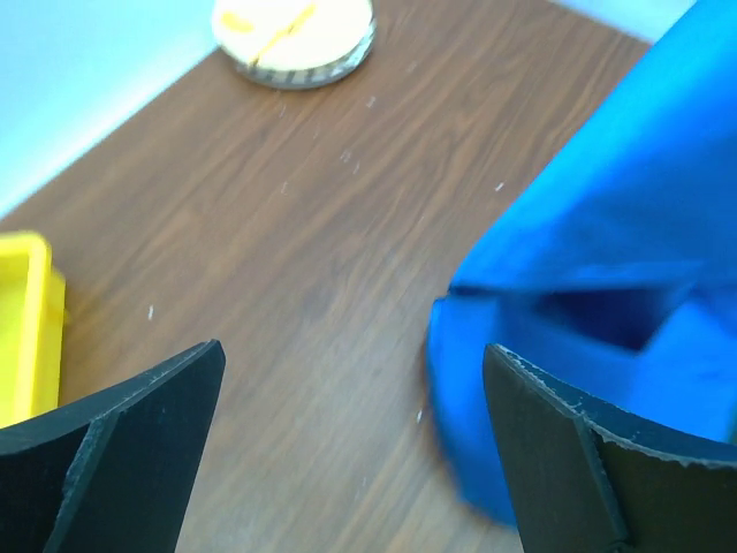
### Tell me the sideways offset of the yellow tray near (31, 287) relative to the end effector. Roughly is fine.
Maybe 278 millimeters to the left.

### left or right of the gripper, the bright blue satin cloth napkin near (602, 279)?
Easy: right.

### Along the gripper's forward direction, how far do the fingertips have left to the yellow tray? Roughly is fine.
164 millimeters ahead.

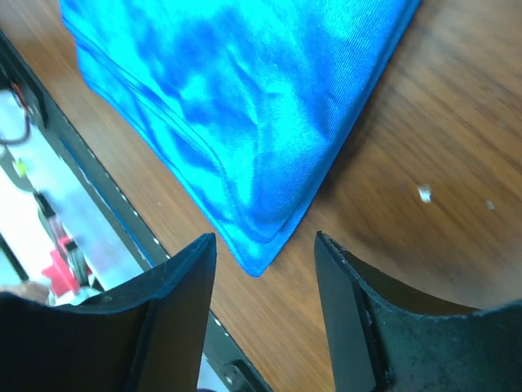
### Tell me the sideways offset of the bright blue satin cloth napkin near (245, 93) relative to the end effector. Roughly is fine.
Maybe 9 millimeters to the left.

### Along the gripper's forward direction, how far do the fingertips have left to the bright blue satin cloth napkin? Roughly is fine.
54 millimeters ahead.

